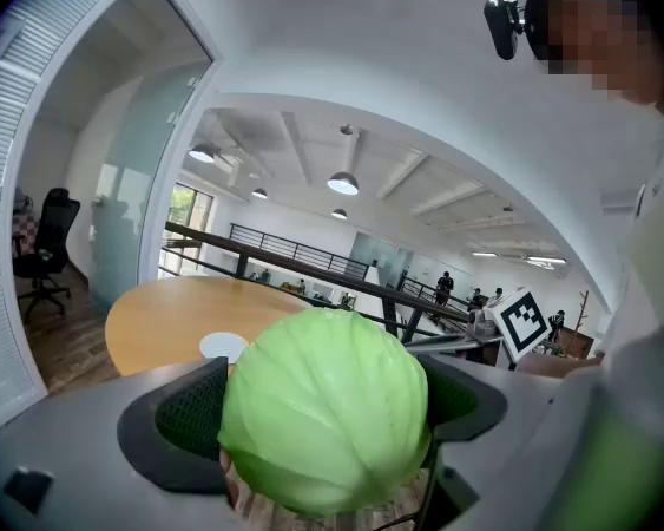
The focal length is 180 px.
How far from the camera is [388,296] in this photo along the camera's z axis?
3.960 ft

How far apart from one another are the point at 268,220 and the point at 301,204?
1.489 meters

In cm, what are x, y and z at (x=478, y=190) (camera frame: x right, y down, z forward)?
(331.8, -171.5, 324.4)

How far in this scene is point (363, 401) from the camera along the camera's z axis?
2.86 inches

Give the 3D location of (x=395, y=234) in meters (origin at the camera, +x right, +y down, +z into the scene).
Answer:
(2.520, -1.245, 6.799)

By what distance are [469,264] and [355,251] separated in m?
5.125

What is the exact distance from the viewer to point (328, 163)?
5.077m

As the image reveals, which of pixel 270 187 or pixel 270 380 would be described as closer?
pixel 270 380

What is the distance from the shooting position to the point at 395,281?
719.3cm

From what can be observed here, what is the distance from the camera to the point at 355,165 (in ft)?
16.293

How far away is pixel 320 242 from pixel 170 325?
21.888 feet

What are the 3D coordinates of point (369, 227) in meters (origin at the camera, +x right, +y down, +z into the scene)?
(1.474, -1.501, 6.800)

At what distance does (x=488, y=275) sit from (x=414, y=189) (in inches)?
177.84

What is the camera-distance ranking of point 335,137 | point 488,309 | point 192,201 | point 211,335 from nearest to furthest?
point 488,309, point 211,335, point 335,137, point 192,201

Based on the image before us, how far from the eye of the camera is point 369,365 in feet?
0.281

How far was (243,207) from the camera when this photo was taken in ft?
22.070

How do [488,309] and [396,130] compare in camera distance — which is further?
[396,130]

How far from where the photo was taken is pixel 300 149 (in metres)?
4.332

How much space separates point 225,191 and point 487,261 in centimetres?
1034.4

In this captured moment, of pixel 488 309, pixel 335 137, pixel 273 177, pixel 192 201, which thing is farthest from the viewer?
pixel 273 177

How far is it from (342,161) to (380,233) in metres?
3.131

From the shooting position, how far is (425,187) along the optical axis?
4671 millimetres

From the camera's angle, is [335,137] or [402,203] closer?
[335,137]
